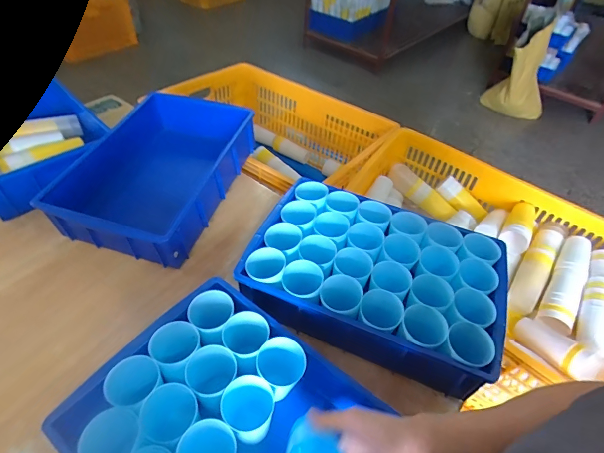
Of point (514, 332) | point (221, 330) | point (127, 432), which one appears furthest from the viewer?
point (514, 332)

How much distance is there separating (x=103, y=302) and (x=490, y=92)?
246.8 cm

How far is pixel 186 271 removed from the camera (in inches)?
26.79

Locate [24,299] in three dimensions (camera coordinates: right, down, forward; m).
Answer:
(-0.475, 0.125, 0.622)

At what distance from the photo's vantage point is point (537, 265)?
0.81m

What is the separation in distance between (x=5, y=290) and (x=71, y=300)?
11.6cm

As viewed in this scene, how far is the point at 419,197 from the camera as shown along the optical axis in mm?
1016

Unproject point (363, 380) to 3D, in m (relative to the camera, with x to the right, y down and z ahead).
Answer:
(0.097, 0.243, 0.575)

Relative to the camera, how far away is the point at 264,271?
58.2cm

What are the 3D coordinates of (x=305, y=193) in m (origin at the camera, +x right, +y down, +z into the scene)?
(0.008, -0.064, 0.702)

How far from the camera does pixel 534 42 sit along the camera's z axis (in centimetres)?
192.1

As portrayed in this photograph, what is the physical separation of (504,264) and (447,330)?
0.18 metres

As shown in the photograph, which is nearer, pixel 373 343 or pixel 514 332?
pixel 373 343

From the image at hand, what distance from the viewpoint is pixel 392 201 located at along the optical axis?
1.04 metres

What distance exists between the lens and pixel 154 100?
85.4 cm

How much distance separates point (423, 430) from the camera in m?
0.36

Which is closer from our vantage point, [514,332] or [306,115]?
[514,332]

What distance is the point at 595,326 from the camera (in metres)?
0.70

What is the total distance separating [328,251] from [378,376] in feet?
0.70

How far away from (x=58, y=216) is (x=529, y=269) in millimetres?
951

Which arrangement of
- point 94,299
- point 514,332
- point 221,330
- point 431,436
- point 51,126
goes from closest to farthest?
point 431,436, point 221,330, point 94,299, point 514,332, point 51,126

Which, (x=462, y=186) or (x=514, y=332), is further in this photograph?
(x=462, y=186)

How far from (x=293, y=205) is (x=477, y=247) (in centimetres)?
32.9
